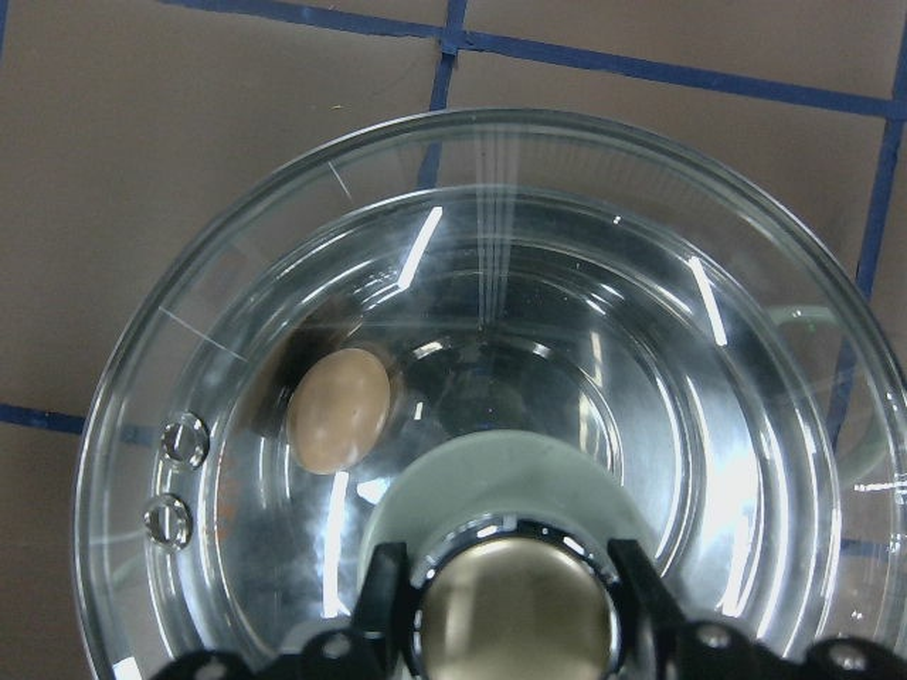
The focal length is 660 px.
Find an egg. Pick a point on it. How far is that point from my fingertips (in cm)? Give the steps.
Where the fingertips would meet: pixel (506, 582), depth: about 16.0 cm
Egg: pixel (337, 407), depth: about 25.7 cm
Ahead = object depth - fingertip depth = 25.7 - 16.0 = 9.7 cm
Right of the fingertips: about -5.9 cm
Down from the fingertips: about -3.2 cm
Straight-line distance = sqrt(ahead^2 + right^2 + down^2) = sqrt(9.7^2 + (-5.9)^2 + (-3.2)^2) = 11.8 cm
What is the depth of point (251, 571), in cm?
22.7
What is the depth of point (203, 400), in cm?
21.2
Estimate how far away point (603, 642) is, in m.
0.133
